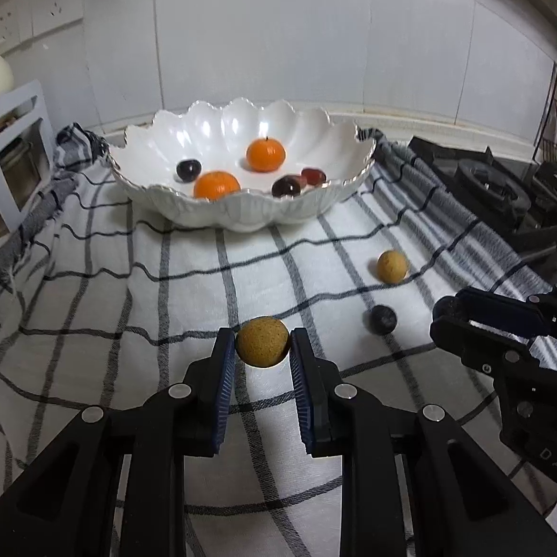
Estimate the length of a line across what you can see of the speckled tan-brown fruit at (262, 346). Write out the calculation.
Physical size ≈ 2.1 cm
Opposite edges: (262, 316), (262, 367)
Size in pixels = 367 − 316 = 51 px
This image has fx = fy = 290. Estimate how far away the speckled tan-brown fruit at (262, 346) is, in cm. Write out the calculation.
Depth = focal length × physical size / size in pixels = 290 × 2.1 / 51 = 11.9 cm
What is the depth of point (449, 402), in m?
0.152
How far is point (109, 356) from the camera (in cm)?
17.7
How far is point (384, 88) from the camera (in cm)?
43.0
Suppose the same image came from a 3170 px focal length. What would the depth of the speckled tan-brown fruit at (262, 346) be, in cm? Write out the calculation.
Depth = focal length × physical size / size in pixels = 3170 × 2.1 / 51 = 130.5 cm
